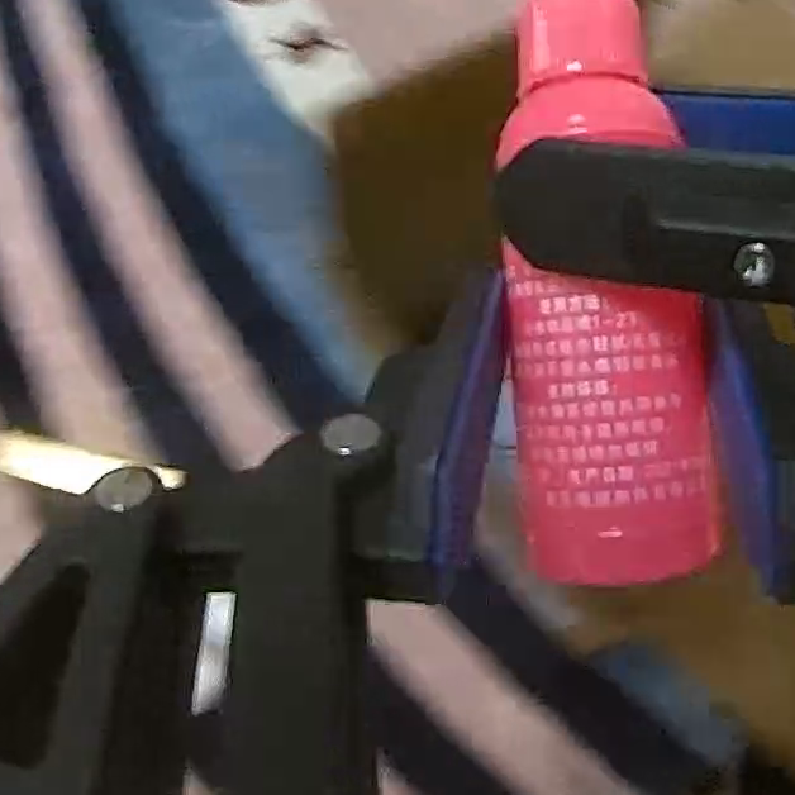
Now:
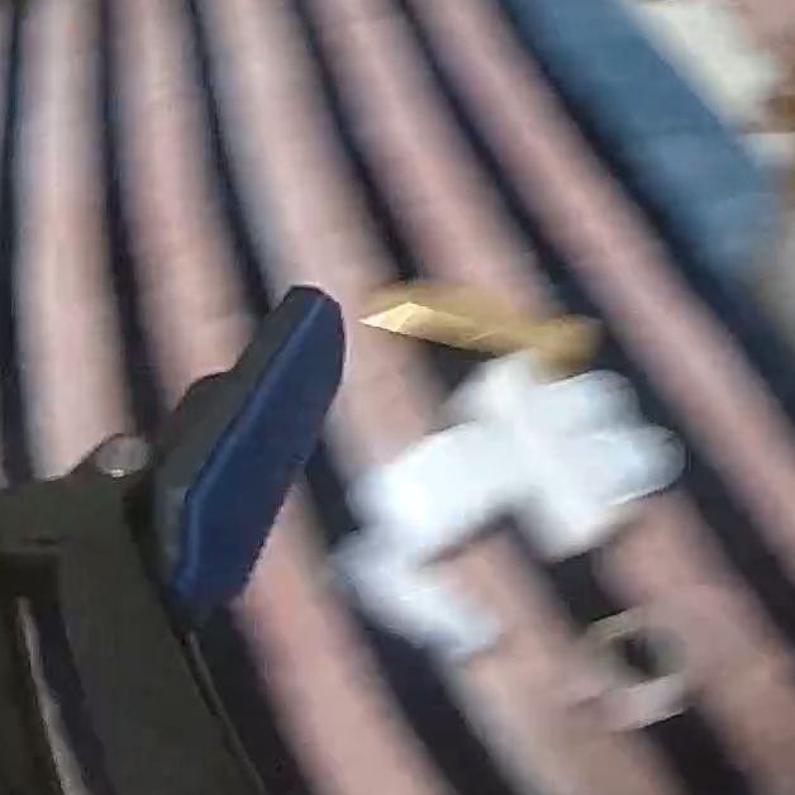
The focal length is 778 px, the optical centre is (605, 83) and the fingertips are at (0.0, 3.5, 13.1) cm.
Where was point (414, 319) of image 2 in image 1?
[17, 470]
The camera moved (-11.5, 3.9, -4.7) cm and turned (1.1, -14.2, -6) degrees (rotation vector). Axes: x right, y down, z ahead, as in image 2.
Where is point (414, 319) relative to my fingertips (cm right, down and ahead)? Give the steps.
Same point in image 1: (17, 470)
Lens distortion: too large to triangulate
Depth by eye ≈ 32.1 cm
Right of the camera ≈ -8.3 cm
Down from the camera ≈ 10.3 cm
Offset = (right, down, depth) - fingertips = (-8.3, 10.3, 32.1) - (0.0, 3.5, 13.1) = (-8.3, 6.8, 19.0) cm
Would closing now pinch that exact spot? no
